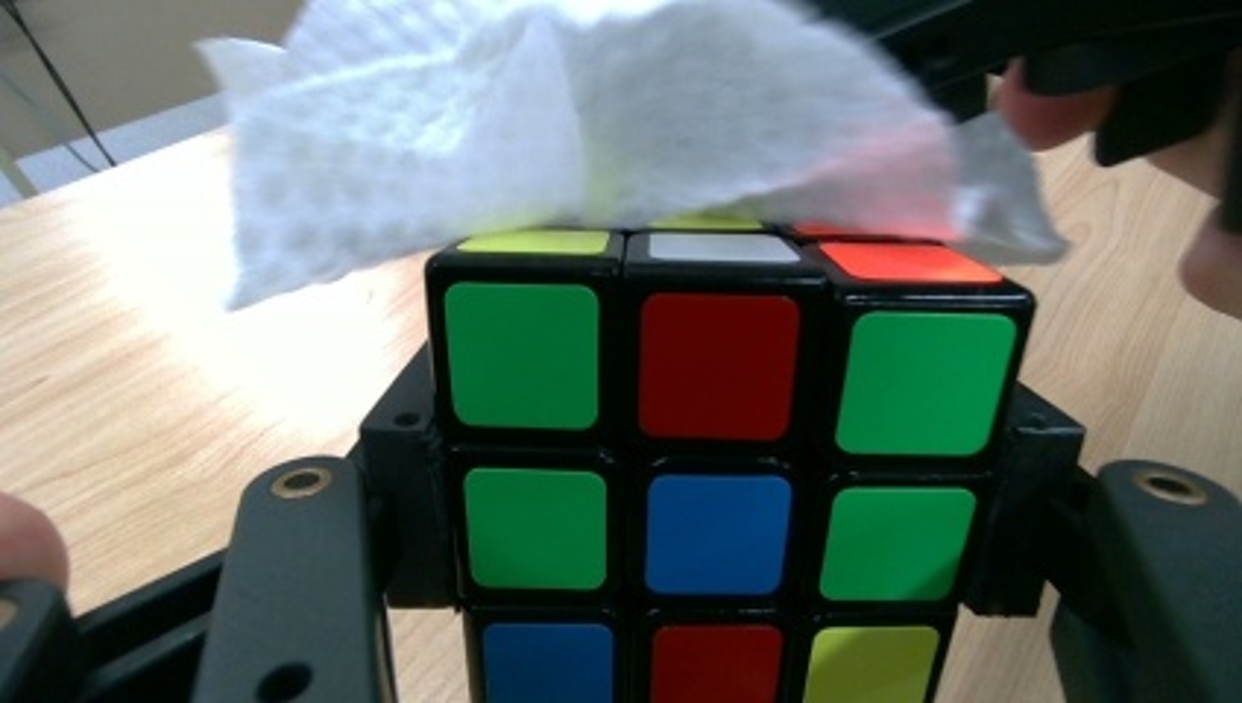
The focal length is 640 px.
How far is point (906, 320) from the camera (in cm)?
6.3
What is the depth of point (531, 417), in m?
0.070
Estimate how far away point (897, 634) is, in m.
0.077
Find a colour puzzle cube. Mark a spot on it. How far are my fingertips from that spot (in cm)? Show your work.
Where the fingertips would meet: at (676, 362), depth ≈ 11.2 cm
Colour puzzle cube: at (722, 385), depth ≈ 6.8 cm
Forward = object depth - fingertip depth = 6.8 - 11.2 = -4.4 cm
Right of the fingertips ≈ 0.1 cm
Down from the fingertips ≈ 0.2 cm
Distance = √(forward² + right² + down²) = √((-4.4)² + 0.1² + 0.2²) = 4.4 cm
